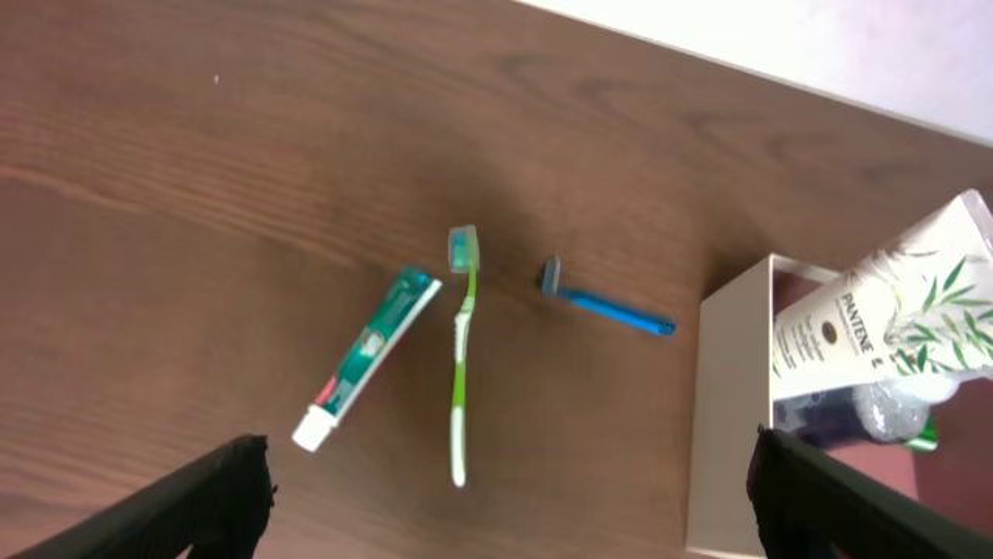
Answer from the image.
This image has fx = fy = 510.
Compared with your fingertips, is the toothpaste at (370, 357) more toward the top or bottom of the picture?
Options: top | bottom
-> top
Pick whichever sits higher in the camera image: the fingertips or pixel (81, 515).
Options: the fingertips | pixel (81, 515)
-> the fingertips
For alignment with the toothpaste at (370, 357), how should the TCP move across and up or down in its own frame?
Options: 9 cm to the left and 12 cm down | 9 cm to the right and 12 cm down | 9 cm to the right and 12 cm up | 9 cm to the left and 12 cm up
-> 9 cm to the left and 12 cm down
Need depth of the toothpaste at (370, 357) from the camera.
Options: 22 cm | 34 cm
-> 34 cm
